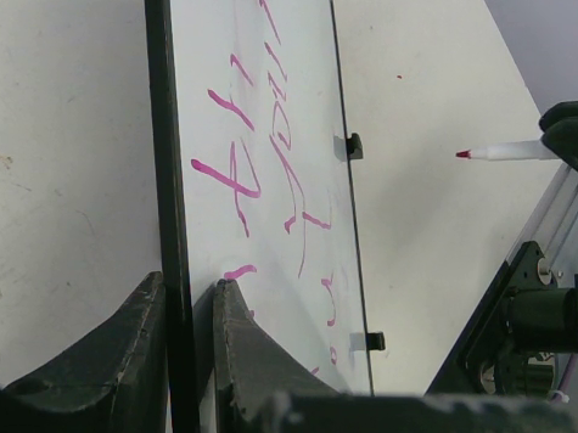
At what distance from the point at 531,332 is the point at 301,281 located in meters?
0.382

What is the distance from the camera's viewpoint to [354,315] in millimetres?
380

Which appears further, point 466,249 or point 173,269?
point 466,249

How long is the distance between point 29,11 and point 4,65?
0.040 meters

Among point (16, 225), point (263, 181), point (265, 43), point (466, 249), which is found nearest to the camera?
point (263, 181)

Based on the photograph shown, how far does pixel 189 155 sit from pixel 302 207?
0.409 ft

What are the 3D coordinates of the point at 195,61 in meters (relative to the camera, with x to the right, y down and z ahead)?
(-0.027, -0.045, 0.151)

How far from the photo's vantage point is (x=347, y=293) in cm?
36.1

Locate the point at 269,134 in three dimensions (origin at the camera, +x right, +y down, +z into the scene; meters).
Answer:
(-0.009, -0.033, 0.216)

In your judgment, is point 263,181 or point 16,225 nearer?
point 263,181

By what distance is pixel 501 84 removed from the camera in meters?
0.657

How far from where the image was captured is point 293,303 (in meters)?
0.225

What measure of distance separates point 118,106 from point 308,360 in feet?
0.652

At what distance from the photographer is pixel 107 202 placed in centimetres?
30.9

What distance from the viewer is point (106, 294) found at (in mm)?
300

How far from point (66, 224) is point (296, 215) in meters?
0.139

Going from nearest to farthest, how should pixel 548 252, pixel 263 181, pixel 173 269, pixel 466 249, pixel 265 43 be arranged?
1. pixel 173 269
2. pixel 263 181
3. pixel 265 43
4. pixel 466 249
5. pixel 548 252

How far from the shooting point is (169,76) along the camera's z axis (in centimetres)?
13.4

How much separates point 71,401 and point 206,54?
0.407 ft

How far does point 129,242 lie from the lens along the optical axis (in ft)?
1.034

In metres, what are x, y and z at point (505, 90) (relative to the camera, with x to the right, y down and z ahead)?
(0.249, -0.147, 0.660)

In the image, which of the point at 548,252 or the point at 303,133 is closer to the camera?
the point at 303,133

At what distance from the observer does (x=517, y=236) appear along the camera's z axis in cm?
62.1
